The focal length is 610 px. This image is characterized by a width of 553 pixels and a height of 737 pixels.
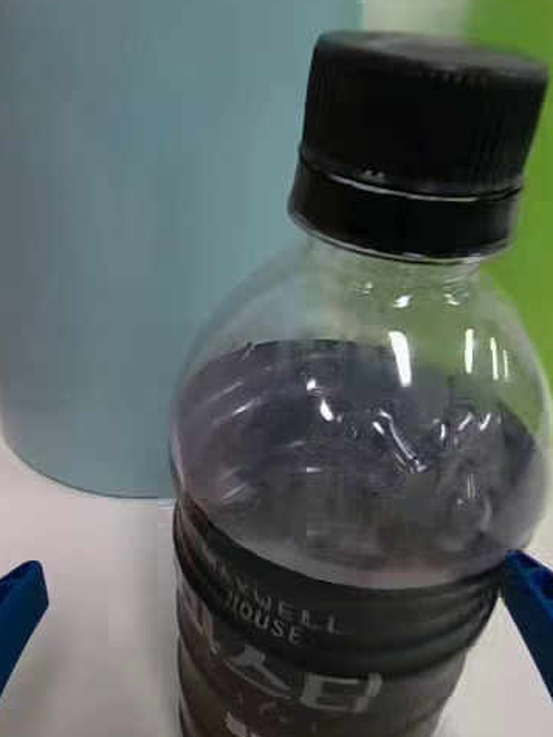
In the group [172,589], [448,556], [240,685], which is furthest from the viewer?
[172,589]

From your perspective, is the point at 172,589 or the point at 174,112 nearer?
the point at 174,112

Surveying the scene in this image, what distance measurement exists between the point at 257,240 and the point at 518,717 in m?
0.18

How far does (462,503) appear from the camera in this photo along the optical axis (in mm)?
92

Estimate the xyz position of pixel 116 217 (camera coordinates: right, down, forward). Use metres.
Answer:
(-0.050, -0.047, 0.194)

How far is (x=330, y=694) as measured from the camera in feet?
0.35

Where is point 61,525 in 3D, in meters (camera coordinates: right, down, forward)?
(-0.087, 0.064, 0.244)

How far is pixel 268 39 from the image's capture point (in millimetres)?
179

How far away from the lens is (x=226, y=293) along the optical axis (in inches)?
8.65

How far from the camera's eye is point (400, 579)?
0.298 ft

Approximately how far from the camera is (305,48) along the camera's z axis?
19.0cm

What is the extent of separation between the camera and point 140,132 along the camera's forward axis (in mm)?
180

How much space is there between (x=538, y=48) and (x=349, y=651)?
9.43 inches

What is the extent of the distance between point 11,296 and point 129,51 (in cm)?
9.5

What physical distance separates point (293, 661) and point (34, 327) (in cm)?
16.3

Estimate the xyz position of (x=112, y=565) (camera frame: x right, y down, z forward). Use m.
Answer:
(-0.063, 0.076, 0.229)

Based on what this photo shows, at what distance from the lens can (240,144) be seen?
19.2 centimetres

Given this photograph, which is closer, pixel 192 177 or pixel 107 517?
pixel 192 177

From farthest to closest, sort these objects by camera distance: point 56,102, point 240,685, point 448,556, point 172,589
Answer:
point 172,589, point 56,102, point 240,685, point 448,556

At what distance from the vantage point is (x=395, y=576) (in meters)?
0.09

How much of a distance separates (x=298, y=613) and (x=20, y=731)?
0.435 ft

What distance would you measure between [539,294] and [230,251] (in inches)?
6.00
